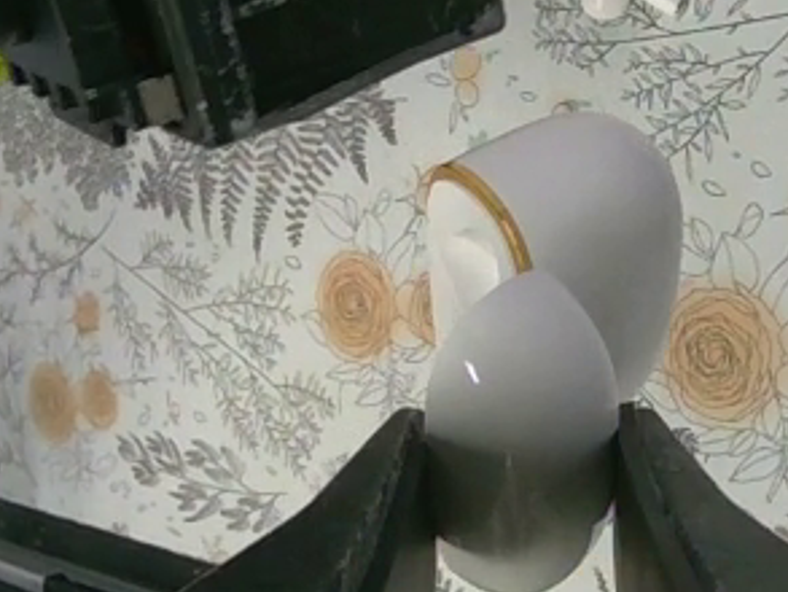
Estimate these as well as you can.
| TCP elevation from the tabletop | 18 cm |
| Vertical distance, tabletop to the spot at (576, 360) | 19 cm |
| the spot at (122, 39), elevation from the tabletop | 17 cm |
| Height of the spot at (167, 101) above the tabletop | 16 cm |
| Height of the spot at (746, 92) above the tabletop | 0 cm |
